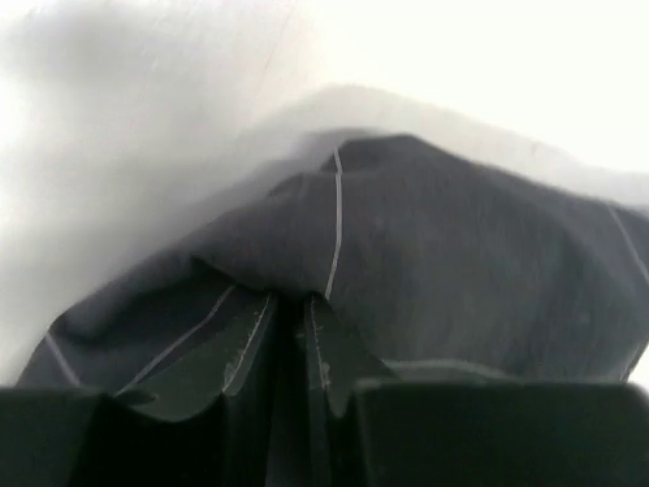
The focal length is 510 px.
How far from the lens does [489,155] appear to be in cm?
19.5

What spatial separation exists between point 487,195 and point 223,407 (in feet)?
0.479

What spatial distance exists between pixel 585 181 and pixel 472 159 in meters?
0.071

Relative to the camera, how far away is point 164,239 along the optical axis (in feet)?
0.492

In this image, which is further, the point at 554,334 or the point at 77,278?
the point at 554,334

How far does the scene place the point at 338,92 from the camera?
0.525ft

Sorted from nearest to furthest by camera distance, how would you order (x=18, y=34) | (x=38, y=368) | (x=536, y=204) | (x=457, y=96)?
(x=18, y=34) < (x=38, y=368) < (x=457, y=96) < (x=536, y=204)

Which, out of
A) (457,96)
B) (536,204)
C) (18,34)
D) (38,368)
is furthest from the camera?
(536,204)

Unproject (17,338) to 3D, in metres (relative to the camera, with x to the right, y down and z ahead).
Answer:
(-0.088, 0.027, 0.142)

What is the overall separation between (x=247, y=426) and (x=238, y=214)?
0.075 meters

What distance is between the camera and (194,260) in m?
0.148

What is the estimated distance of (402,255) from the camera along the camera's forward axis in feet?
0.538

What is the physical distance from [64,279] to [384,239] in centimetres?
9.5

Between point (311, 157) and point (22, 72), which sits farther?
point (311, 157)

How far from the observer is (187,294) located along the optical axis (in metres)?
0.149

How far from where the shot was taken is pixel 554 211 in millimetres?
208

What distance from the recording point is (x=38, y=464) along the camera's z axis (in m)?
0.030

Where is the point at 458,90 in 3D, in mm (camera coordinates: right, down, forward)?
(47, -54, 180)

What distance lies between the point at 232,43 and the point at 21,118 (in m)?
0.058

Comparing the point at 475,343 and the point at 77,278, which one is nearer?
the point at 77,278

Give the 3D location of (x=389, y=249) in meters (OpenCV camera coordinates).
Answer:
(0.021, 0.002, 0.161)

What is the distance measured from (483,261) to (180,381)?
13.2 cm

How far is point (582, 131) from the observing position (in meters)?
0.215
